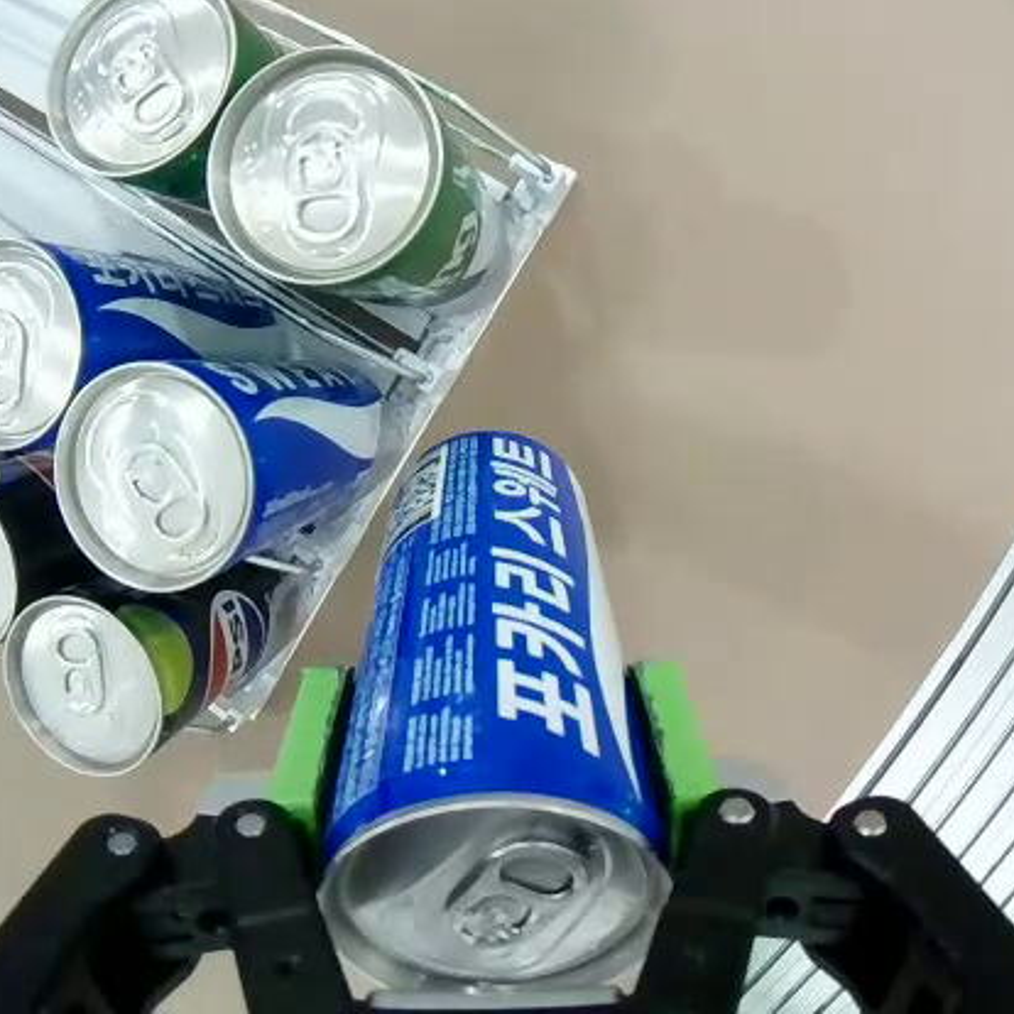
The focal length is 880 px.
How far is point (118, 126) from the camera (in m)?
0.18
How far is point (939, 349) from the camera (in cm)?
30.1
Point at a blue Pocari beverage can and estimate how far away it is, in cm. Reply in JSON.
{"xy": [33, 317], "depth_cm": 19.1}
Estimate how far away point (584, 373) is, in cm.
31.9
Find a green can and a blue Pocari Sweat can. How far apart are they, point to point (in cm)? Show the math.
Green can: at (157, 52), depth ≈ 18.2 cm
Blue Pocari Sweat can: at (189, 461), depth ≈ 18.9 cm
Gap in the image plane ≈ 9.6 cm
Depth gap = 18.9 − 18.2 = 0.7 cm
Distance = √(gap in the image plane² + depth gap²) = √(9.6² + 0.7²) = 9.6 cm
